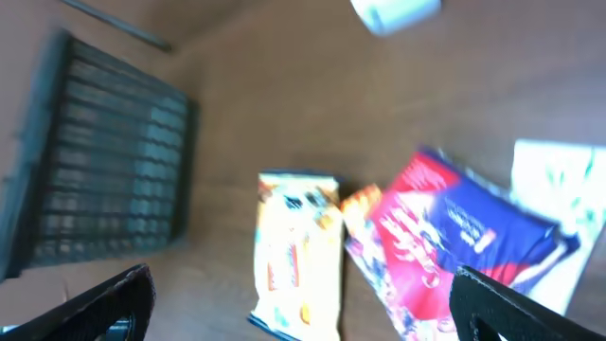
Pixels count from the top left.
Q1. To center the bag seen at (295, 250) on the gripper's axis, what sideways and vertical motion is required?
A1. Left 0.3 inches, down 6.9 inches.

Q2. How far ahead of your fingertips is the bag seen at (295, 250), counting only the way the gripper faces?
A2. Approx. 9.0 inches.

